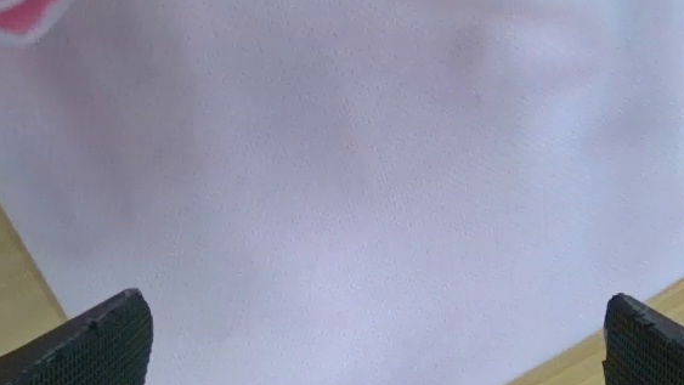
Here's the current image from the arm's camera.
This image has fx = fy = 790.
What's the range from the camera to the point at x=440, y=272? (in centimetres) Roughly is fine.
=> The camera is 23 cm from the point at x=440, y=272.
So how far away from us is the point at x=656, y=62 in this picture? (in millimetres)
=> The camera is 237 mm from the point at x=656, y=62.
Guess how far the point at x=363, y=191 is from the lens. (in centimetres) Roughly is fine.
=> It's 21 cm away.
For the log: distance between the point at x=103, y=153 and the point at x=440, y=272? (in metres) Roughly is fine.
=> The distance is about 0.10 m.
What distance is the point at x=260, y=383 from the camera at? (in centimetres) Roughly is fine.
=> 22 cm.
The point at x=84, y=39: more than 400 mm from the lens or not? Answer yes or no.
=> no
